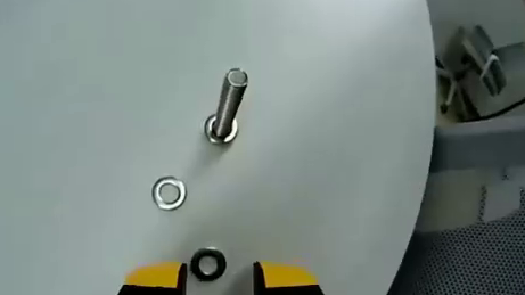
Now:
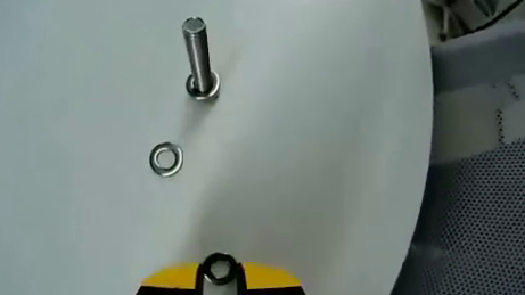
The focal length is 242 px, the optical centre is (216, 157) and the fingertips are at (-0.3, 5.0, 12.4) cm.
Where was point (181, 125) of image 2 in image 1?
[190, 162]
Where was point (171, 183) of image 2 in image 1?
[169, 217]
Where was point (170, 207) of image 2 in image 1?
[162, 240]
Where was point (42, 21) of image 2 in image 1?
[70, 8]
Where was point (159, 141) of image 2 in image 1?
[164, 174]
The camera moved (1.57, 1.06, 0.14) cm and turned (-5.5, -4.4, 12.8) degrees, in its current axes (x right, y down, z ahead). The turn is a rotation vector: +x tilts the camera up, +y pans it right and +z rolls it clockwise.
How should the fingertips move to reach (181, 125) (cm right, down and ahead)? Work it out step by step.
Match in image 1: (190, 162)
Lens distortion: small
With the camera's turn undone = (190, 162) rotated by (5.5, 4.4, -12.8) degrees = (208, 143)
Parallax in x = 208 − 181 = 27 px
Pixels from centre = 208 − 216 = -8 px
Depth = (focal length × move right − pixels from centre × move ahead) / parallax = (242 × 1.57 − (-8) × 0.14) / 27 = (379.94 − (-1.12)) / 27 = 381.06 / 27 = 14.1 cm
Right of the camera = (x − centre x) × depth / focal length = (181 − 216) × 14.1 / 242 = -2.0 cm
Down from the camera = (y − centre y) × depth / focal length = (125 − 157) × 14.1 / 242 = -1.9 cm
Offset = (right, down, depth) − fingertips = (-2.0, -1.9, 14.1) − (-0.3, 5.0, 12.4) = (-1.7, -6.9, 1.7) cm
Between the fingers? no
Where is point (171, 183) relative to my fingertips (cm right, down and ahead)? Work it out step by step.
Match in image 1: (169, 217)
Lens distortion: small
With the camera's turn undone = (169, 217) rotated by (5.5, 4.4, -12.8) degrees = (200, 199)
Parallax in x = 200 − 171 = 29 px
Pixels from centre = 200 − 216 = -16 px
Depth = (focal length × move right − pixels from centre × move ahead) / parallax = (242 × 1.57 − (-16) × 0.14) / 29 = (379.94 − (-2.24)) / 29 = 382.18 / 29 = 13.2 cm
Right of the camera = (x − centre x) × depth / focal length = (171 − 216) × 13.2 / 242 = -2.5 cm
Down from the camera = (y − centre y) × depth / focal length = (183 − 157) × 13.2 / 242 = 1.4 cm
Offset = (right, down, depth) − fingertips = (-2.5, 1.4, 13.2) − (-0.3, 5.0, 12.4) = (-2.2, -3.6, 0.8) cm
Between the fingers? no
